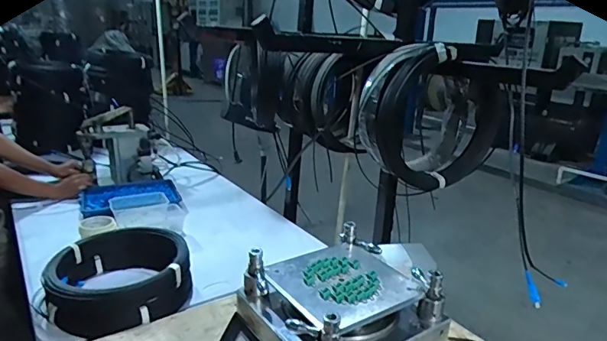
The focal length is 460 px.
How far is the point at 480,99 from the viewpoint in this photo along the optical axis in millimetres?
1103

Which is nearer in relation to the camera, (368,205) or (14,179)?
(368,205)

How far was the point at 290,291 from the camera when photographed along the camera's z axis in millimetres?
636

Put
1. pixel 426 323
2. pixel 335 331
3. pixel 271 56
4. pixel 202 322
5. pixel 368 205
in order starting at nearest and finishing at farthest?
1. pixel 335 331
2. pixel 426 323
3. pixel 202 322
4. pixel 271 56
5. pixel 368 205

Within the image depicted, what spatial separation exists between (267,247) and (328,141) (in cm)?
35.1

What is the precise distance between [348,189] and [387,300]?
80.2 centimetres

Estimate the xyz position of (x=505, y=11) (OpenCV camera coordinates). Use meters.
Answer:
(0.389, -0.305, 0.887)

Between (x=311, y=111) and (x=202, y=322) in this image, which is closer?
(x=202, y=322)

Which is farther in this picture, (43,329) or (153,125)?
(153,125)

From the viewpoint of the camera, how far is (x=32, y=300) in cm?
108.9

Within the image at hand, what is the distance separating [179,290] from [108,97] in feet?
6.188

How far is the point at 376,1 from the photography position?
3.536ft

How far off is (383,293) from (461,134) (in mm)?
647

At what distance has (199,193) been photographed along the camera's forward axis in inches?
72.00

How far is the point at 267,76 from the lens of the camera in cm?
128.5

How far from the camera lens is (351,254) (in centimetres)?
70.7

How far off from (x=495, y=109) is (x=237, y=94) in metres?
1.057

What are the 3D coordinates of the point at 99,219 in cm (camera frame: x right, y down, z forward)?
(-63.1, 15.2, 142.2)

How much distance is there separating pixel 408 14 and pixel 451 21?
2.682 feet

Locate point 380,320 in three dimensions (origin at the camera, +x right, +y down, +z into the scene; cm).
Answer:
(10.0, 19.6, 60.1)

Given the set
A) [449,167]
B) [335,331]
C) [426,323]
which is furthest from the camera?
[449,167]

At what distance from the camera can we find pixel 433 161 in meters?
1.143

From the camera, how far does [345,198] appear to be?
1.422m
